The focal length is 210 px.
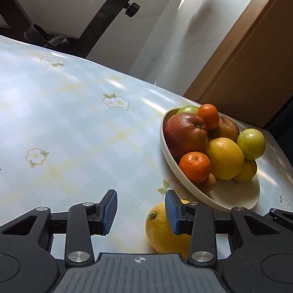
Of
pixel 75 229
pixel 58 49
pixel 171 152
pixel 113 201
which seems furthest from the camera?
pixel 58 49

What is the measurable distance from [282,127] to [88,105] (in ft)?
2.223

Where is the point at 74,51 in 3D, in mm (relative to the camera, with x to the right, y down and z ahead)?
(-254, -336, 656)

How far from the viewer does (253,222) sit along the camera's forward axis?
3.24 inches

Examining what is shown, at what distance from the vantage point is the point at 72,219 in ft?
0.270

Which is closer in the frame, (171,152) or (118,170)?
(118,170)

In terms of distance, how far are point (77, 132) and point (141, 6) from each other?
86.2 centimetres

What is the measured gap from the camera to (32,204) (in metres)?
0.156

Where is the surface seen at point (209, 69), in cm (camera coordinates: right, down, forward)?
(16.4, -19.9, 49.8)

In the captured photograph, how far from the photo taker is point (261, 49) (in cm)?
42.2

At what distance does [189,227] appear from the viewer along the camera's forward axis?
10.0 cm

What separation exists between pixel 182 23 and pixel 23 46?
1.942 ft

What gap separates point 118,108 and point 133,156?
9.1 cm

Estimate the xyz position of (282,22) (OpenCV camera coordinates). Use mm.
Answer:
(333, -300, 359)

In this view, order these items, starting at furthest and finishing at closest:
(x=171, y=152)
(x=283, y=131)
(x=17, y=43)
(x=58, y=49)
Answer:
(x=283, y=131), (x=58, y=49), (x=17, y=43), (x=171, y=152)

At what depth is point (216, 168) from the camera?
27.5 centimetres

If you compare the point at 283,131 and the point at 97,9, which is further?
the point at 97,9

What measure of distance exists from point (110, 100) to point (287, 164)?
558mm

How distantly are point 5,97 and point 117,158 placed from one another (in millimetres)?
163

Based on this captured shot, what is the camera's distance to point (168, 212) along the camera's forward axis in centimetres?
13.3

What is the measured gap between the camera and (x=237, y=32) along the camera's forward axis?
0.414 metres

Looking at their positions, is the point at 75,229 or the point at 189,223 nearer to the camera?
the point at 75,229

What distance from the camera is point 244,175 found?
0.304 m
